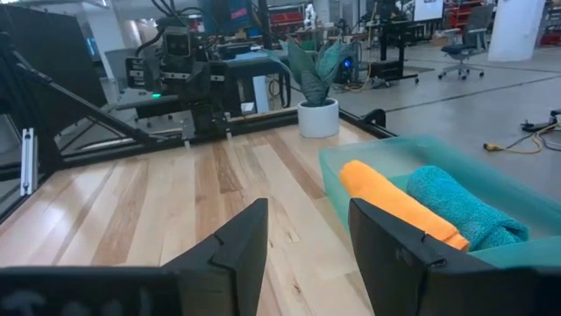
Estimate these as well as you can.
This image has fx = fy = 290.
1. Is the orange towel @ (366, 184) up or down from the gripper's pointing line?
Down.
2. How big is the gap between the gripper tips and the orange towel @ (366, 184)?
Roughly 30.2 cm.
